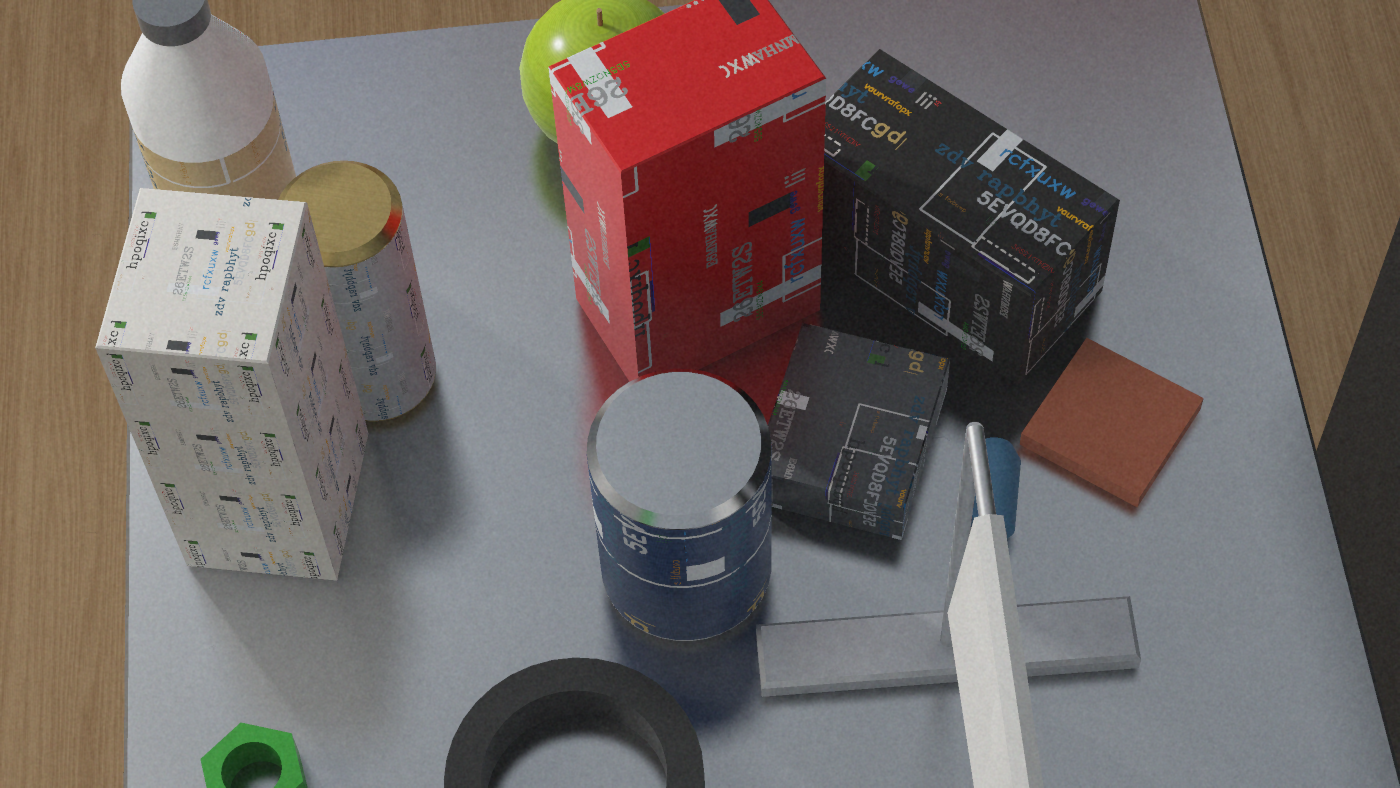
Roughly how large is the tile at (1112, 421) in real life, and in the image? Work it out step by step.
Real size ≈ 6.0 cm
Edge pixels: (1052, 389), (1171, 453)
Apparent size = √((1171 - 1052)² + (453 - 389)²) = 135 px
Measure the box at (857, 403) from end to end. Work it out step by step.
Real size ≈ 8.4 cm
Edge pixels: (828, 520), (874, 340)
Apparent size = √((874 - 828)² + (520 - 340)²) = 186 px
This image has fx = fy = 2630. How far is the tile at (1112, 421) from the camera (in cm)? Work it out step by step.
Depth = focal length × real size / apparent size = 2630 × 6.0 / 135 = 116.9 cm
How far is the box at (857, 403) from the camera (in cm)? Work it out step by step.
Depth = focal length × real size / apparent size = 2630 × 8.4 / 186 = 118.8 cm
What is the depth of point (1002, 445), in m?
1.148
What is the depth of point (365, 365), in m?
1.141
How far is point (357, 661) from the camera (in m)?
1.126
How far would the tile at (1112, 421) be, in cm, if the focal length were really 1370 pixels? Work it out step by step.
Depth = focal length × real size / apparent size = 1370 × 6.0 / 135 = 60.9 cm
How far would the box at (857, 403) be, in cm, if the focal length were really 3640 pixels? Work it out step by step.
Depth = focal length × real size / apparent size = 3640 × 8.4 / 186 = 164.4 cm
